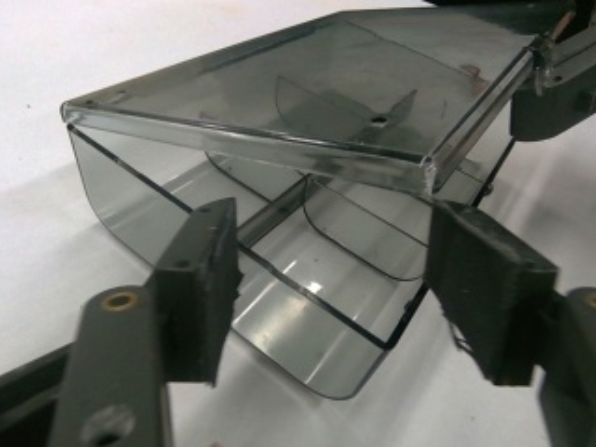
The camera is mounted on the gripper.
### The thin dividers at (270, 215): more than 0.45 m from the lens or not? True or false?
False

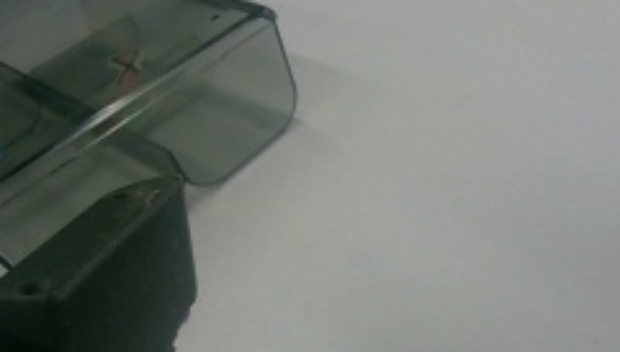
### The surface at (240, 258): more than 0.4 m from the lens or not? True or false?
False

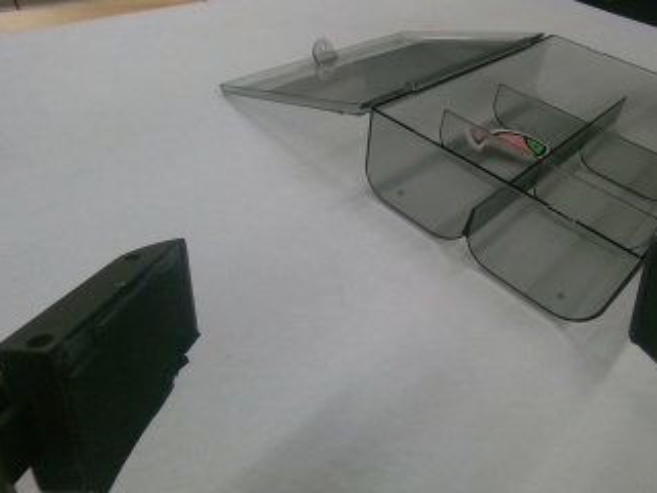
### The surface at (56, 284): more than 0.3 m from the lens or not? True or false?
False

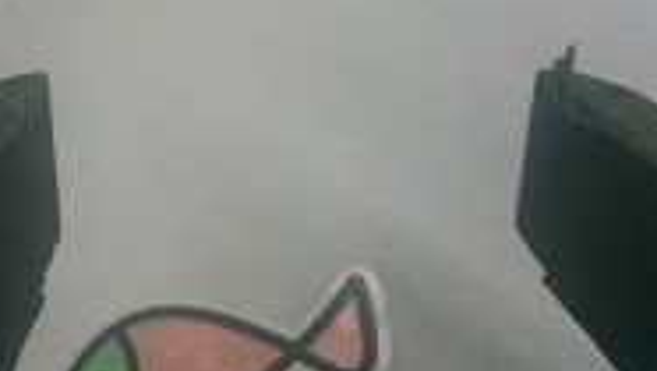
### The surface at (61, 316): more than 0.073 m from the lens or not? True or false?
True

